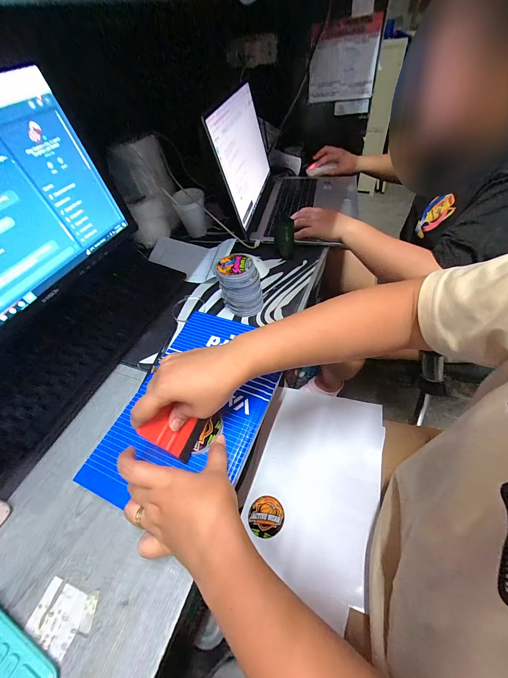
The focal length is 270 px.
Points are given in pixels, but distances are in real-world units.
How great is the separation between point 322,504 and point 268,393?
0.755ft

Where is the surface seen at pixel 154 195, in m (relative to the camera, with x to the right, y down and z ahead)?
(-0.225, -0.323, 0.619)

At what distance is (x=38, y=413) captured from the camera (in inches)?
15.26

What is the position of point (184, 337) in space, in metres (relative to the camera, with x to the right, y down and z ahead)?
(-0.112, -0.002, 0.441)

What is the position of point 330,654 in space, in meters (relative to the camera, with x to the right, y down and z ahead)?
(0.053, 0.218, 0.189)

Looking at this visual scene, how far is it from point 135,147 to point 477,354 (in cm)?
70.3

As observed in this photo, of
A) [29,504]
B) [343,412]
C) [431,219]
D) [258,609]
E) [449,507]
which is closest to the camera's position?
[258,609]

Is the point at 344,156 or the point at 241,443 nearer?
the point at 241,443

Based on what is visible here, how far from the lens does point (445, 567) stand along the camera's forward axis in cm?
20.9

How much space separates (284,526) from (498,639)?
0.32 metres

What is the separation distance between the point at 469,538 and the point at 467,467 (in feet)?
0.17

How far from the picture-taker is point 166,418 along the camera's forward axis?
31.1 cm

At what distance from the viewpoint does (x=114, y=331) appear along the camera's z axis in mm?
483

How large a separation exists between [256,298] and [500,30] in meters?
0.53

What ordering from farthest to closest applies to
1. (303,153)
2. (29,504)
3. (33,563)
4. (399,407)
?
(399,407), (303,153), (29,504), (33,563)

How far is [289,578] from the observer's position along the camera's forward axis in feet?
1.27

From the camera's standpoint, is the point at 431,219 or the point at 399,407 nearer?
the point at 431,219

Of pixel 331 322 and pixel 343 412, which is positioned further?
pixel 343 412

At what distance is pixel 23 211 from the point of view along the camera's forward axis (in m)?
0.40

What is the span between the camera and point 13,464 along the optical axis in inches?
13.88

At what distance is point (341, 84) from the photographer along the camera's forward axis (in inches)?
30.55

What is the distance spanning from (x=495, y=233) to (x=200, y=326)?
0.52m

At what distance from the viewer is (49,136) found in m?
0.42
